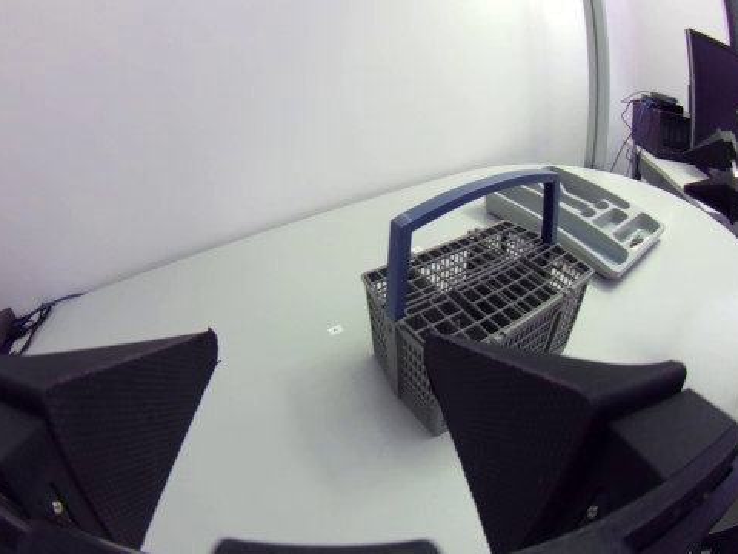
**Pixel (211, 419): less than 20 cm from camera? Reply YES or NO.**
NO

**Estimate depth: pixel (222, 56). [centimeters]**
53.5 cm

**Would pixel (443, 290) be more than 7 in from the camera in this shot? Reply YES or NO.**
YES

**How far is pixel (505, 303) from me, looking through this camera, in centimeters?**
30.6 cm

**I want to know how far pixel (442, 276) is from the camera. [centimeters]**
35.2 cm

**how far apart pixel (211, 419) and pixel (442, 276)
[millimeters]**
307 mm

